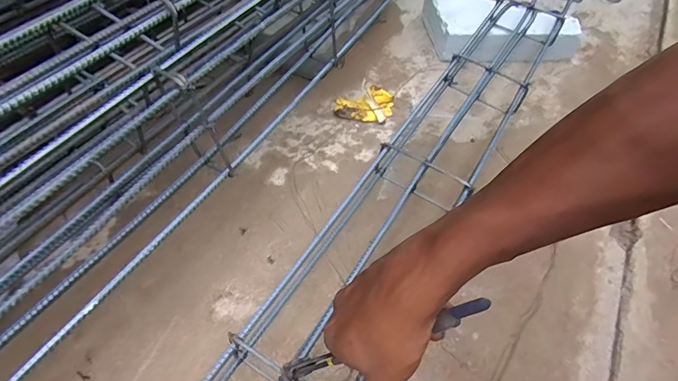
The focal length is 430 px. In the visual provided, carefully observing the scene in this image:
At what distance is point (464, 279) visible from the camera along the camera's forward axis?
9.07 inches

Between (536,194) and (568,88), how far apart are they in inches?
38.61

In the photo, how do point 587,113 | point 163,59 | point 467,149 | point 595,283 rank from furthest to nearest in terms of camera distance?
point 467,149
point 595,283
point 163,59
point 587,113

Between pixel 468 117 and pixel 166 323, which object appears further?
pixel 468 117

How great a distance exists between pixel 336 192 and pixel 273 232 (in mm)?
140

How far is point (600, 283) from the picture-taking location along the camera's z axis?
70.1 centimetres

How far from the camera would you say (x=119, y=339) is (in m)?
0.57

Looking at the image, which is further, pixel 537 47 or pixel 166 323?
pixel 537 47

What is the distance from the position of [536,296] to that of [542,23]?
2.303 feet

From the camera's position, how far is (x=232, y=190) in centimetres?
74.3

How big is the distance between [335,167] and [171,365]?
0.42 meters

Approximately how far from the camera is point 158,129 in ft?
1.84

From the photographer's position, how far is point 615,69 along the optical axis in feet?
3.71

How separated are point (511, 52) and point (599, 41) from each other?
0.37 metres

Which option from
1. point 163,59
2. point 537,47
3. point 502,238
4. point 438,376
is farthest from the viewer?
point 537,47

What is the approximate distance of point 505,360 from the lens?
1.933 feet

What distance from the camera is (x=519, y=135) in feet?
2.99

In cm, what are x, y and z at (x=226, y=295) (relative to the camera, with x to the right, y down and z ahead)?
(-16.3, 15.3, 61.9)

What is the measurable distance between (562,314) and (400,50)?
71.2 centimetres

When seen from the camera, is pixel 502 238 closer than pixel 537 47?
Yes

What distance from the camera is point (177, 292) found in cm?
61.9

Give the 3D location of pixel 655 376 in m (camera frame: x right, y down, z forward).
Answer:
(0.443, 0.260, 0.596)

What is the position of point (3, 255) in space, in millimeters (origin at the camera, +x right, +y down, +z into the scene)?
(-374, 72, 474)
